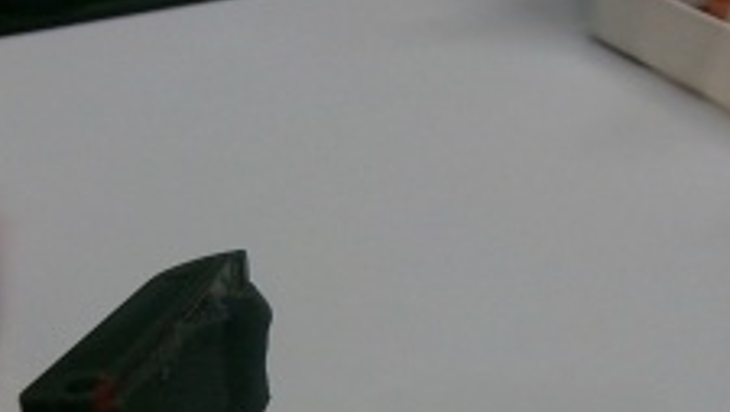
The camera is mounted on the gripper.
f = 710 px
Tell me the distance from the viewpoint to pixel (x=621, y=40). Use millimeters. 469 millimeters
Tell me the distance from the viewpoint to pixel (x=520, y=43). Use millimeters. 482 millimeters
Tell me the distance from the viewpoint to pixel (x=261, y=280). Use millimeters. 288 millimeters
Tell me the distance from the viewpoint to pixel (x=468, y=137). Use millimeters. 381 millimeters
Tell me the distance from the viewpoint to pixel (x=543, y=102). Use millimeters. 419 millimeters
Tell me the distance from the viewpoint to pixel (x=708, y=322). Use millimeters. 277 millimeters
